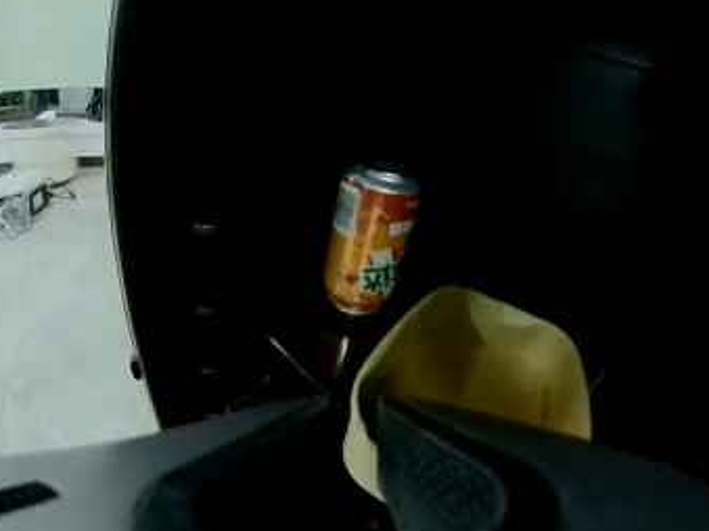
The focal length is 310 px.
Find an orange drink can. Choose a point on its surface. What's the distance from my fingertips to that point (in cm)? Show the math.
Where the fingertips would meet: at (323, 384), depth ≈ 10.7 cm
Orange drink can: at (373, 243), depth ≈ 22.2 cm
Ahead = object depth - fingertip depth = 22.2 - 10.7 = 11.5 cm
Right of the fingertips ≈ 2.8 cm
Down from the fingertips ≈ -4.9 cm
Distance = sqrt(ahead^2 + right^2 + down^2) = sqrt(11.5^2 + 2.8^2 + (-4.9)^2) = 12.8 cm
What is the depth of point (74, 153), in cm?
186.9
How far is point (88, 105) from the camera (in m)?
2.014
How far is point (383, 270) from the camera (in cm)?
23.3
